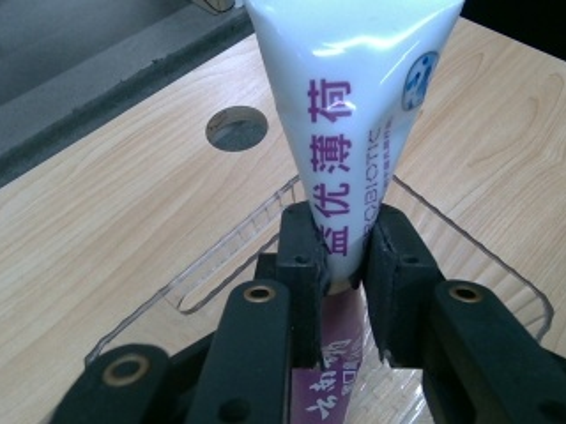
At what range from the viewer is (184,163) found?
0.292 meters

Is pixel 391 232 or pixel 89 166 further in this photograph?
pixel 89 166

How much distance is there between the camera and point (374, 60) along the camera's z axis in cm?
6.3

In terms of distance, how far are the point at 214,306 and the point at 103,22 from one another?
1593 millimetres

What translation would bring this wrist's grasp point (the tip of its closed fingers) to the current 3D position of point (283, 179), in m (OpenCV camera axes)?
(-0.014, -0.031, 0.164)

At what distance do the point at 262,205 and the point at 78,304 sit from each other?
12.8 centimetres

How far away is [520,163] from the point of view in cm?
26.9

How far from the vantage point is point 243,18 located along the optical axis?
144.3 cm

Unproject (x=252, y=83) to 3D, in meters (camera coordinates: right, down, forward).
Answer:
(-0.026, -0.111, 0.334)

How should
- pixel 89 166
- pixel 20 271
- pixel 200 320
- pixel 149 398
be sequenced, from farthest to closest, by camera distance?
1. pixel 89 166
2. pixel 20 271
3. pixel 200 320
4. pixel 149 398

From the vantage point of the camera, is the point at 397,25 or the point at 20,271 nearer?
the point at 397,25

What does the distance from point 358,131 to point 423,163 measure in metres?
0.225

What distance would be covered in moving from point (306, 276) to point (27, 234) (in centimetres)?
26.2

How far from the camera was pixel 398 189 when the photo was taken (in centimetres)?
26.3

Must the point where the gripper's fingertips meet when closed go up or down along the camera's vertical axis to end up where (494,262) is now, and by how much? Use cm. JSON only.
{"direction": "down", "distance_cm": 2.4}

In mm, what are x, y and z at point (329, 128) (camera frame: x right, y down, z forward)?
(9, -15, 70)

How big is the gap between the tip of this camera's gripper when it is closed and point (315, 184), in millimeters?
37

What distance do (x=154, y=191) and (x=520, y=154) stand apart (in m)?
0.268

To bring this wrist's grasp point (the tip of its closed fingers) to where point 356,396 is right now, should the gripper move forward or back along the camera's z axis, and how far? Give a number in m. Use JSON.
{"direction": "forward", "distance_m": 0.082}

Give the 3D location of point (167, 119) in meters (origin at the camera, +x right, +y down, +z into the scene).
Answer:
(-0.094, -0.076, 0.318)

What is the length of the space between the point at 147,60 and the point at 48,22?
1.657 feet

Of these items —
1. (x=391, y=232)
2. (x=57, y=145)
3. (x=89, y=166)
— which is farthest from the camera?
(x=57, y=145)

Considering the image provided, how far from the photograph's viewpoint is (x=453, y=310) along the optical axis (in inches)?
2.56

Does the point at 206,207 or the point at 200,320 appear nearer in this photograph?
the point at 200,320

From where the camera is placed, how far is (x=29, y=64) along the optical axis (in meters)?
1.361

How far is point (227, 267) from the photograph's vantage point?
0.243 meters

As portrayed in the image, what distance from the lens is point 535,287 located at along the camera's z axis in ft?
0.722
